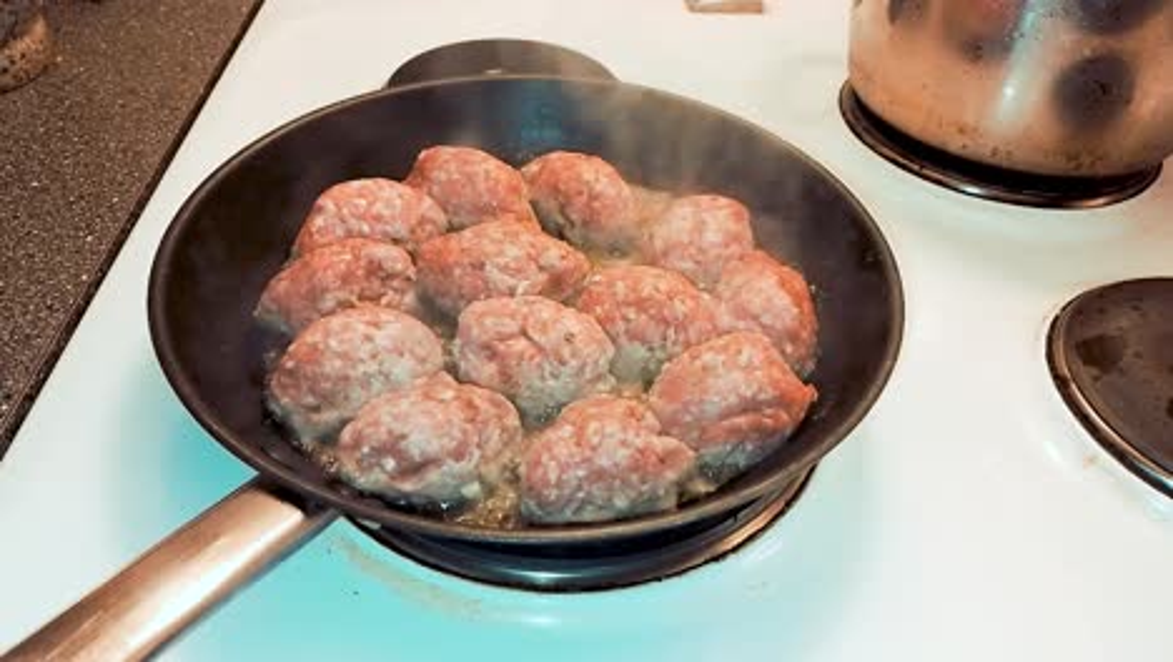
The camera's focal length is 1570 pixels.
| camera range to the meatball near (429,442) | 22 inches. |
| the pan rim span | 10 inches. |
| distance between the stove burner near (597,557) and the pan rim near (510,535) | 2 inches. |
